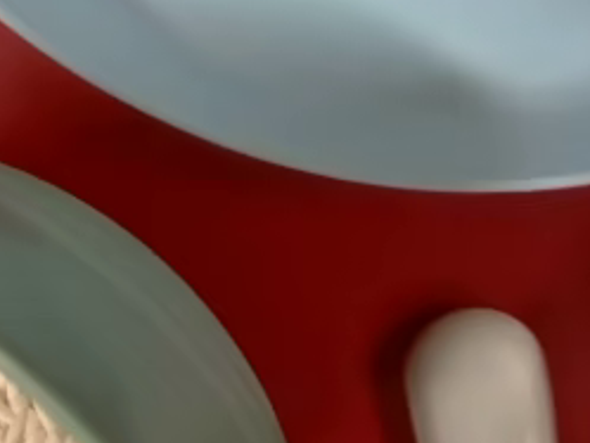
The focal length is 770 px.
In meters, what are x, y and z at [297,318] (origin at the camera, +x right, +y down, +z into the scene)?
(0.000, 0.016, 0.124)

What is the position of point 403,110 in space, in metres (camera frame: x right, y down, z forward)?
(0.015, -0.015, 0.104)

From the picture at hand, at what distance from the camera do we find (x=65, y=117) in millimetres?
117

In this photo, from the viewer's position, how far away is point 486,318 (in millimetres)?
115

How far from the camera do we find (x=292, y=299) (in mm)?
123

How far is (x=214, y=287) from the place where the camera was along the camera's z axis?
0.12m

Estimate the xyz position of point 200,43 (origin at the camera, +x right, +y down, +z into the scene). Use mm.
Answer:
(-13, -24, 107)

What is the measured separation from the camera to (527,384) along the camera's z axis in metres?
0.12

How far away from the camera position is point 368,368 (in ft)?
0.41

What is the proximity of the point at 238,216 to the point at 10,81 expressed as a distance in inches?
1.57

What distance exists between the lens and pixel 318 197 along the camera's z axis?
0.390 feet

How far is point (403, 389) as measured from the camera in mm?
127

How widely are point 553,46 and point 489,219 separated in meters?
0.03

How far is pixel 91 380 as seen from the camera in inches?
2.74

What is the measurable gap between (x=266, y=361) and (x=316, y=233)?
0.075 feet

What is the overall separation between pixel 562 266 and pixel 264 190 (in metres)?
0.05

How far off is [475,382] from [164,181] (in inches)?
2.21
